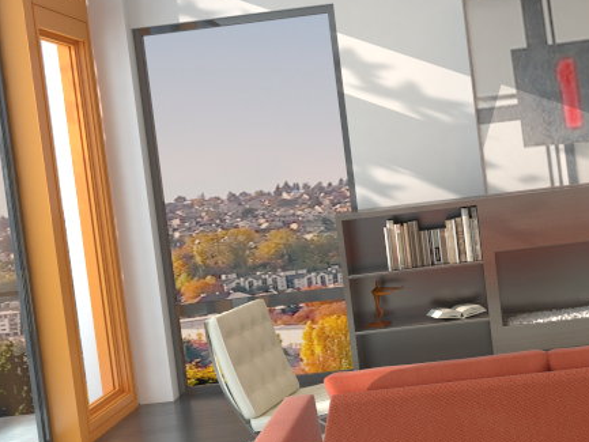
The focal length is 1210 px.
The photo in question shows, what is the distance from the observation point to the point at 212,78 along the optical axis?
8.44 m

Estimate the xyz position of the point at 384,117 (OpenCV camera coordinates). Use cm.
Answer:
(61, -71, 822)

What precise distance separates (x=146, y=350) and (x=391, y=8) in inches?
113

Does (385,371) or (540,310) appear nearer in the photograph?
(385,371)

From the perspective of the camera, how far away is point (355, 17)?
821cm

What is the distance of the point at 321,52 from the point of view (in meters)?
8.33

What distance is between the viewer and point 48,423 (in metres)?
7.09

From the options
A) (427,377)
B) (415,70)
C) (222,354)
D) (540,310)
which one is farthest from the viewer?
(415,70)

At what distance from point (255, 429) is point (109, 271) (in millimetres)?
2867

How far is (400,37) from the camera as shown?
818 centimetres

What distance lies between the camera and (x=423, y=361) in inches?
320

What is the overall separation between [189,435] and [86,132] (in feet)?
7.39

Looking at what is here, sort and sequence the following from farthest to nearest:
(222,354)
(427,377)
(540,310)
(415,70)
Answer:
(415,70)
(540,310)
(222,354)
(427,377)

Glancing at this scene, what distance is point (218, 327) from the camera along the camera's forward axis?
5640 mm

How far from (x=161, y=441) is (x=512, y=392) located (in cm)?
404

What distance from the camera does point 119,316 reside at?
27.0ft

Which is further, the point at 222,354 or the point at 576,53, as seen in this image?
the point at 576,53

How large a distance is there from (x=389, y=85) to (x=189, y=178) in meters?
1.54

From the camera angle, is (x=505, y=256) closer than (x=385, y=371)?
No

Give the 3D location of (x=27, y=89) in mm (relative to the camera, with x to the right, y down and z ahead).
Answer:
(-1516, -753, 7045)

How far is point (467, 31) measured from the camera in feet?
26.0

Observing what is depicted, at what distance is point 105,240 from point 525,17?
3.17m

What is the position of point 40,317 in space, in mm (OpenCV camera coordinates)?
(-1464, 559, 7110)
